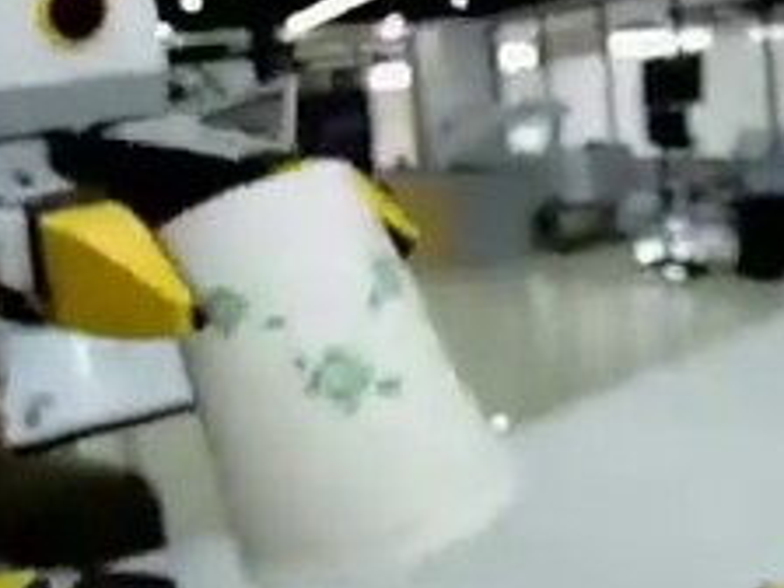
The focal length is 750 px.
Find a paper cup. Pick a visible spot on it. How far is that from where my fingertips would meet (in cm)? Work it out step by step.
Where the fingertips would meet: at (452, 571), depth ≈ 12.8 cm
Paper cup: at (362, 463), depth ≈ 14.3 cm
Forward = object depth − fingertip depth = 14.3 − 12.8 = 1.5 cm
Right of the fingertips ≈ -1.7 cm
Down from the fingertips ≈ -1.7 cm
Straight-line distance = √(forward² + right² + down²) = √(1.5² + (-1.7)² + (-1.7)²) = 2.8 cm
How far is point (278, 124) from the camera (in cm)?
63.6
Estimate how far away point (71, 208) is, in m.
0.167
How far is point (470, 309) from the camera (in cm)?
454.7
